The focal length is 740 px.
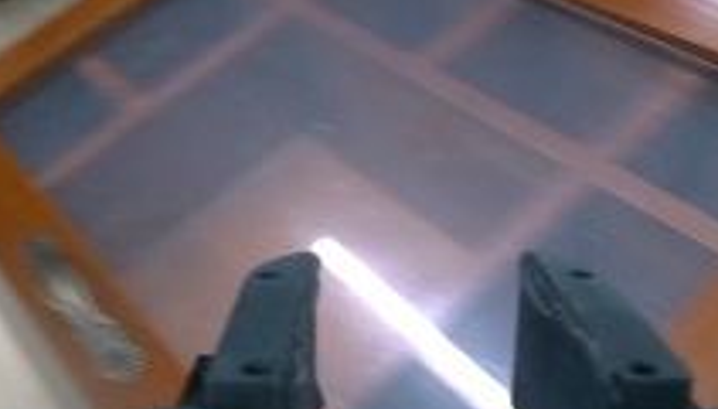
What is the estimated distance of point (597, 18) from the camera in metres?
0.24

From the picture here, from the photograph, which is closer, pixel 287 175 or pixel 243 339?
pixel 243 339

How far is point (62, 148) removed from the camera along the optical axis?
0.840ft

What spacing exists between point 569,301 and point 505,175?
12.9cm

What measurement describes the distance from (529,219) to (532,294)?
0.11m

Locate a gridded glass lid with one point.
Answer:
[454, 117]

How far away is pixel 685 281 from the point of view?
178mm

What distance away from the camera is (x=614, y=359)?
0.07m

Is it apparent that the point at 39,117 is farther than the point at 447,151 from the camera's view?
Yes

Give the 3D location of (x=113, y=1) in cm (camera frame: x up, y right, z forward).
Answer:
(8.1, -9.9, 30.5)

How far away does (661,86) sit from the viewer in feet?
0.72

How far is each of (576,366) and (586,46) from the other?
0.587 ft

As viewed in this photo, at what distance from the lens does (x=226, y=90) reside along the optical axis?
263 mm

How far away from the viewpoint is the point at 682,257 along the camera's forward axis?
18.3cm

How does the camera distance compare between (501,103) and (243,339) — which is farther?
(501,103)

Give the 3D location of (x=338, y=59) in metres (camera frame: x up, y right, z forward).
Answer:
(0.050, -0.007, 0.262)

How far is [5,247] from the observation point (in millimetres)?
222

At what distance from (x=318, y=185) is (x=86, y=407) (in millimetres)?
108

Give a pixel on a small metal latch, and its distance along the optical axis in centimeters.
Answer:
(83, 308), 20.0 centimeters
